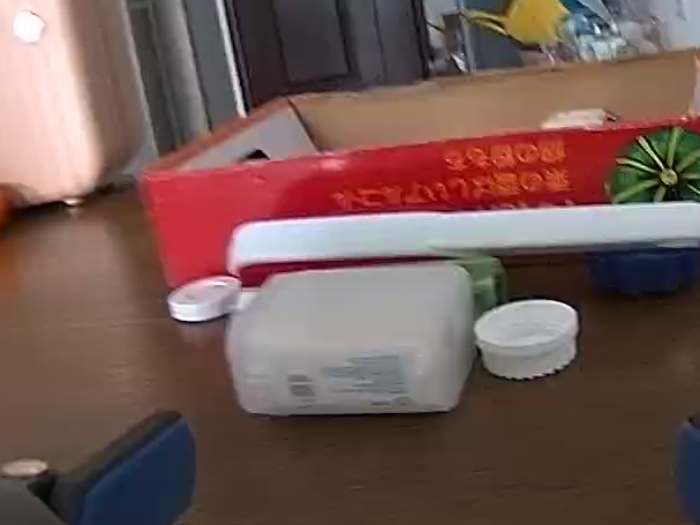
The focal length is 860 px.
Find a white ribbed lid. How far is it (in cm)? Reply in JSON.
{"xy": [526, 338], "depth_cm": 32.8}
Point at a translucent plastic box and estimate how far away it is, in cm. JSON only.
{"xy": [351, 342], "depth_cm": 30.7}
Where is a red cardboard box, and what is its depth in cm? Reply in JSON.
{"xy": [443, 186], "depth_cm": 43.1}
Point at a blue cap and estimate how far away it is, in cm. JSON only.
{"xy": [645, 269], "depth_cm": 37.1}
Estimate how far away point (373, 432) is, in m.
0.306
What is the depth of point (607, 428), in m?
0.285
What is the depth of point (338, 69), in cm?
508.3
